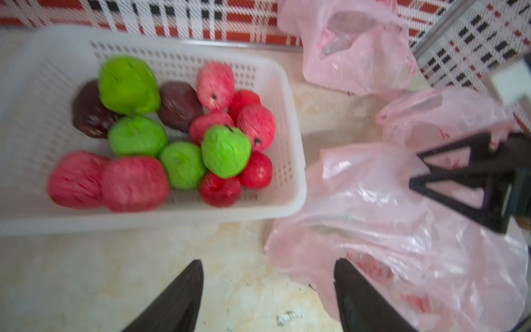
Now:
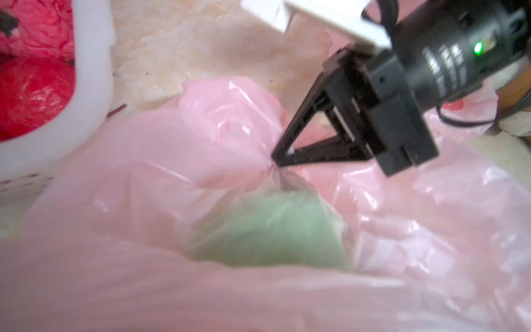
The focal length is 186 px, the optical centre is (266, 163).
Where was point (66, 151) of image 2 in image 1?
[293, 209]
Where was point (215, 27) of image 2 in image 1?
[310, 120]
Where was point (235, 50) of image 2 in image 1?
[320, 138]
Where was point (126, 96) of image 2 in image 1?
hidden
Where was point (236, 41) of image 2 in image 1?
[321, 132]
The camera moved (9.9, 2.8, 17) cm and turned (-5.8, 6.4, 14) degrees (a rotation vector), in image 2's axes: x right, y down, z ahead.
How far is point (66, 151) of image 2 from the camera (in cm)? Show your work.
In image 1: (293, 209)
Lens distortion: small
With the camera's turn undone = (293, 209) rotated by (5.8, -6.4, -14) degrees = (280, 184)
Disparity in x = 280 − 66 = 214 px
Pixels from centre = 280 − 266 = 14 px
Depth = (focal length × move right − pixels from centre × move ahead) ÷ disparity = (186 × 9.9 − 14 × 17) ÷ 214 = (1841.4 − 238) ÷ 214 = 1603.4 ÷ 214 = 7.5 cm
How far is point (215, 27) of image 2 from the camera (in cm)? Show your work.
In image 1: (310, 120)
Lens distortion: small, but non-square pixels can throw off triangulation
Depth ≈ 26.9 cm
